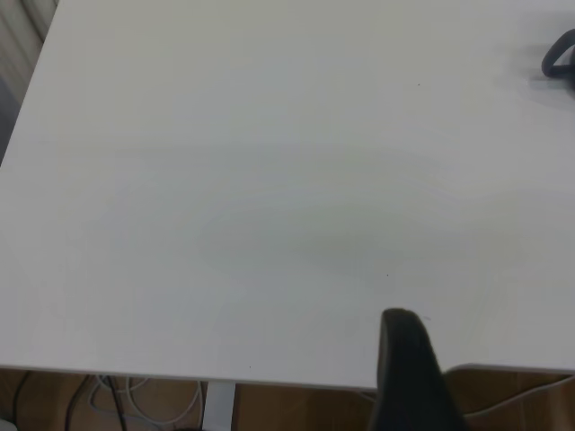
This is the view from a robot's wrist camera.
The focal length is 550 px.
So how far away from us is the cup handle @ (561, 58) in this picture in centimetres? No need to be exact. ~57 centimeters
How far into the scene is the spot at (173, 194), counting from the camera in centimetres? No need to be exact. ~53 centimeters
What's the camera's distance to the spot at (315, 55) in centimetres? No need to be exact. ~61 centimeters
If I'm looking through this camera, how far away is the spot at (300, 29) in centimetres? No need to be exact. ~62 centimeters
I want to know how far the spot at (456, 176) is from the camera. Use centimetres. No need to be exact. ~53 centimeters
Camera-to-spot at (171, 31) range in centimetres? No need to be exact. ~63 centimeters
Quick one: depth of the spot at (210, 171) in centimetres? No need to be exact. ~54 centimeters
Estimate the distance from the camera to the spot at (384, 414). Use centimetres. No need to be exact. ~9 centimeters
